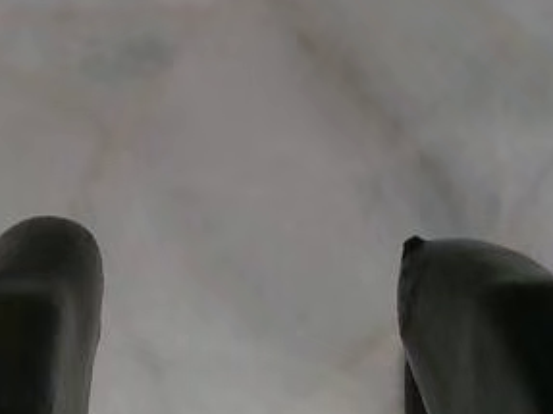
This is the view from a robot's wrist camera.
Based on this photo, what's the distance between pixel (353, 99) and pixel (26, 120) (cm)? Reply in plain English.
From pixel (353, 99) to pixel (26, 120) it is 27.4 cm.

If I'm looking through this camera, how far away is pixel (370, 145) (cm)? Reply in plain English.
Pixel (370, 145) sits 65.4 cm from the camera.

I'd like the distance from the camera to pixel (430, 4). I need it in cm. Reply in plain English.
The range from the camera to pixel (430, 4) is 66.1 cm.

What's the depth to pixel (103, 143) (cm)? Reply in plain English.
From the lens, pixel (103, 143) is about 64.5 cm away.

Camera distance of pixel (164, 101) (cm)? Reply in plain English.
Along the camera's viewing axis, pixel (164, 101) is 64.8 cm out.

